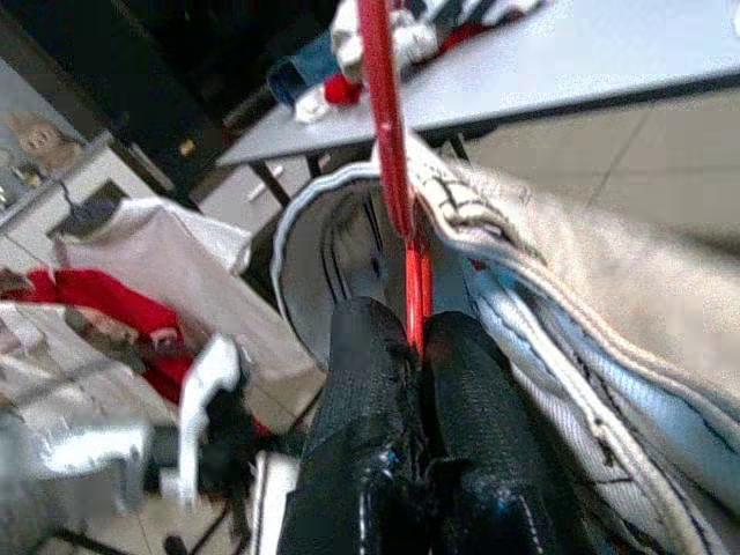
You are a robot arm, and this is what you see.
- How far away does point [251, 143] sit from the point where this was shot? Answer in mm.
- Estimated at 1001 millimeters.
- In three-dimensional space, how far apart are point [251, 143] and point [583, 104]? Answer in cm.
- Straight line: 76.3 centimeters.
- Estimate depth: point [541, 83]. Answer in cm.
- Its depth is about 45.2 centimeters.
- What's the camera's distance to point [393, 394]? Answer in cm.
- Roughly 6.5 centimeters.
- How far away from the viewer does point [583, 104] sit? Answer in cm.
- 39.0 centimeters, roughly.
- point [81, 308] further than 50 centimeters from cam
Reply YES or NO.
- YES
